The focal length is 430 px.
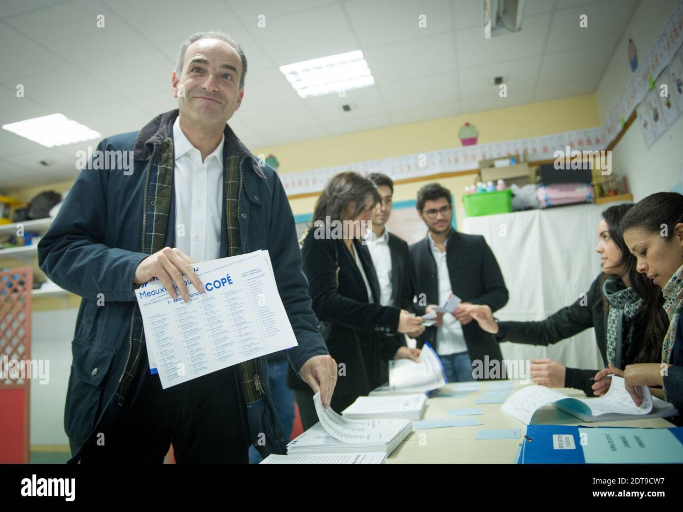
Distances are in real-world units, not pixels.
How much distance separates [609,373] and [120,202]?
46.4 inches

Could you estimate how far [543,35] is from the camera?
6.73ft

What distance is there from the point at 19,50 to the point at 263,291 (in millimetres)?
1210

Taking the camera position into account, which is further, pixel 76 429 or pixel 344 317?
pixel 344 317

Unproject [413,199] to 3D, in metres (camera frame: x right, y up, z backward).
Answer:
(0.57, 0.45, -3.45)

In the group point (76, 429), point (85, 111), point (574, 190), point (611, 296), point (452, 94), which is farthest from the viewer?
point (452, 94)

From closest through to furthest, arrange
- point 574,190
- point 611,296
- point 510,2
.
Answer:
point 611,296 < point 510,2 < point 574,190

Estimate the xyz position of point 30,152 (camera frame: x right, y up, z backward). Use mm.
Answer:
(-1198, 399, -1677)

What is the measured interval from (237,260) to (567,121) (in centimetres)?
300

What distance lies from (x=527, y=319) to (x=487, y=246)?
911mm

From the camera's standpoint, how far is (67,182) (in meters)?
2.24

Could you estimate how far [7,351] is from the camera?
2242 millimetres

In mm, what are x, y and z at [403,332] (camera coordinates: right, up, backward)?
(206, -254, -1446)

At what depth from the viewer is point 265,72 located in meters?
2.53

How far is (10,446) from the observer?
1395 millimetres

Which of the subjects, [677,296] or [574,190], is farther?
[574,190]

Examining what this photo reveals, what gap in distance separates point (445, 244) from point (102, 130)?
6.26 ft

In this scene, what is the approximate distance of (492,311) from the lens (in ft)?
6.19

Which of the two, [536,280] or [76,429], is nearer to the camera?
[76,429]

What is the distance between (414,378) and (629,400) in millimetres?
578

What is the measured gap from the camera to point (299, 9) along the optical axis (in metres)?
2.01

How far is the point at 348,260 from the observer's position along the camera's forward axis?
4.84 feet

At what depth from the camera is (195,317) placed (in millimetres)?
702
